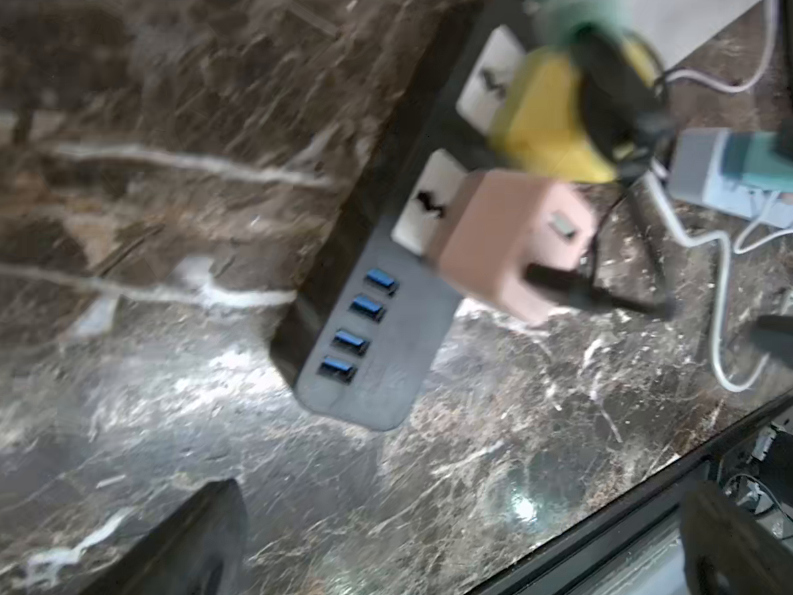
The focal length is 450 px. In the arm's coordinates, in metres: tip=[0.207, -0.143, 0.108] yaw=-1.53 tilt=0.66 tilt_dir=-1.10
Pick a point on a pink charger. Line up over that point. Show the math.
Pink charger: at (518, 220)
Where the gripper would land: (338, 373)
Error right in the image ≈ 0.042 m
Error up in the image ≈ 0.049 m
Image right, in the arm's axes = (cos(yaw), sin(yaw)) = (cos(-1.53), sin(-1.53)) = (0.041, -0.999)
Image up, in the arm's axes = (-sin(yaw), cos(yaw)) = (0.999, 0.041)
Move = error right × image right + error up × image up = 0.042 × (0.041, -0.999) + 0.049 × (0.999, 0.041) = (0.051, -0.040) m
New position = tip + move = (0.207, -0.143) + (0.051, -0.040) = (0.258, -0.183) m
Length of the move = √(0.051² + (-0.040)²) = 0.065 m
Lined up before the move (within 0.02 m)? 0.065 ≥ 0.02, so no
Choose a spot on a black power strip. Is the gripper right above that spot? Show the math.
Black power strip: at (363, 330)
Where the gripper would land: (338, 373)
Error right in the image ≈ 0.010 m
Error up in the image ≈ 0.013 m
Image right, in the arm's axes = (cos(yaw), sin(yaw)) = (cos(-1.53), sin(-1.53)) = (0.041, -0.999)
Image up, in the arm's axes = (-sin(yaw), cos(yaw)) = (0.999, 0.041)
Move = error right × image right + error up × image up = 0.010 × (0.041, -0.999) + 0.013 × (0.999, 0.041) = (0.013, -0.009) m
New position = tip + move = (0.207, -0.143) + (0.013, -0.009) = (0.220, -0.152) m
Length of the move = √(0.013² + (-0.009)²) = 0.016 m
Lined up (within 0.02 m)? 0.016 < 0.02, so yes
